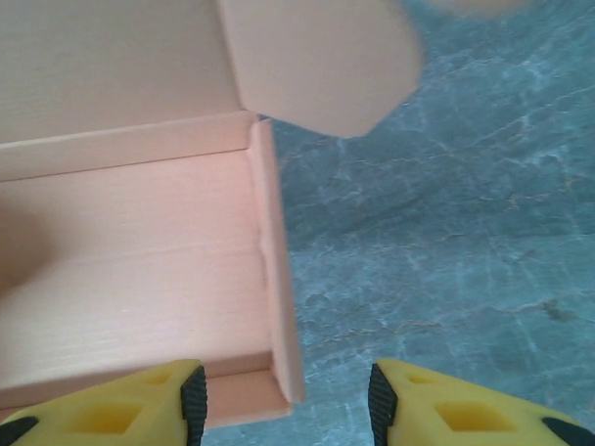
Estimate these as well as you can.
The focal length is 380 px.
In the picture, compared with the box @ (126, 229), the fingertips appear lower.
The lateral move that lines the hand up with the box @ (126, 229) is 7cm to the left.
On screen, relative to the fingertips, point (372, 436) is lower.
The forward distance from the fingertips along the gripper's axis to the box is 8cm.
